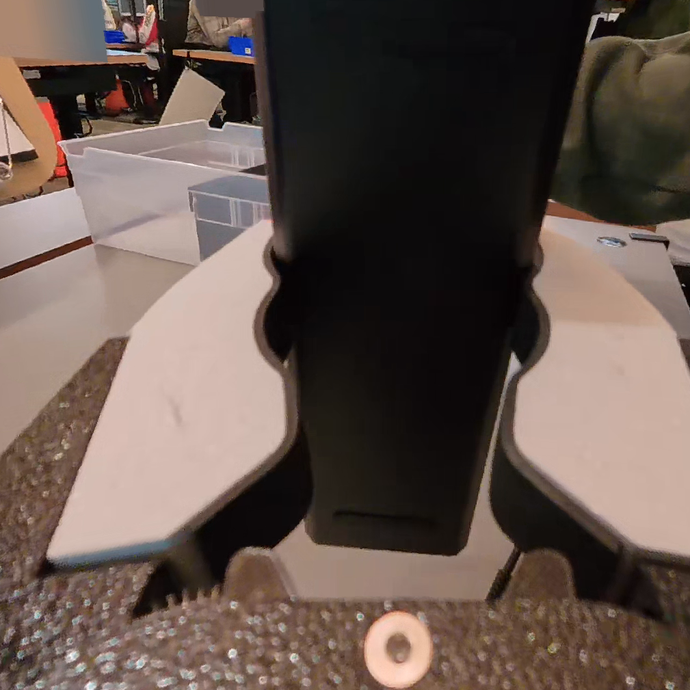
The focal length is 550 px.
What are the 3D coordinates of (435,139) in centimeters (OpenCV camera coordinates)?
(1.5, -3.4, 8.4)

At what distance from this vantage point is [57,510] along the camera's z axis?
0.236 ft

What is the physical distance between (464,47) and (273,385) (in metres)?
0.057

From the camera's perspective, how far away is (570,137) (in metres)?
0.380

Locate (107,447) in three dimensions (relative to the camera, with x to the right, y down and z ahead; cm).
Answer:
(-3.0, 1.2, 7.8)

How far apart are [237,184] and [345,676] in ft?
1.477

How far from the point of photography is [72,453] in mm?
78

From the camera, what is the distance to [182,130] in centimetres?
65.0

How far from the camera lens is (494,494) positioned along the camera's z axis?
3.13 inches

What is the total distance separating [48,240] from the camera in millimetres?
589

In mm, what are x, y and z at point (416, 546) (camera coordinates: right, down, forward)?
(21, 51, 153)

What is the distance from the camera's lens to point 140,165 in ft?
1.620

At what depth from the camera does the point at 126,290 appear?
495 millimetres

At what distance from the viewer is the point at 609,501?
6.6 cm
